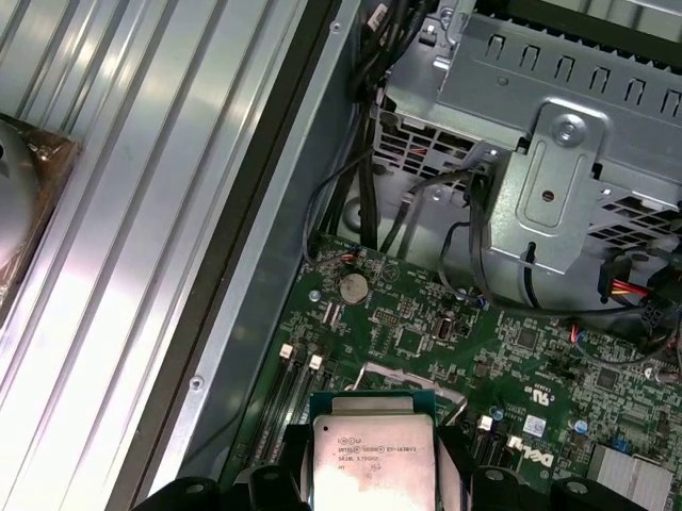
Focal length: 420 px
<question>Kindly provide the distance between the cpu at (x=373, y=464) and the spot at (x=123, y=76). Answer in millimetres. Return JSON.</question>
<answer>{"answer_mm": 337}</answer>
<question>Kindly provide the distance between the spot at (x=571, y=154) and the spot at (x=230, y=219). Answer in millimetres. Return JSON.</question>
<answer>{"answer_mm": 175}</answer>
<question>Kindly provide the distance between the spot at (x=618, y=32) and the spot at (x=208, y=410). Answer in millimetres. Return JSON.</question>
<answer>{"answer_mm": 282}</answer>
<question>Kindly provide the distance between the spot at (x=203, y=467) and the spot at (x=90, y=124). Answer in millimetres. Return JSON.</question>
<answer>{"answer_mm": 269}</answer>
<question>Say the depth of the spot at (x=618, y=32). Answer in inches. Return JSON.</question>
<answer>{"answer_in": 9}</answer>
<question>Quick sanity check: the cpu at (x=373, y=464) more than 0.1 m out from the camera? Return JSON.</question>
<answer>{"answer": true}</answer>
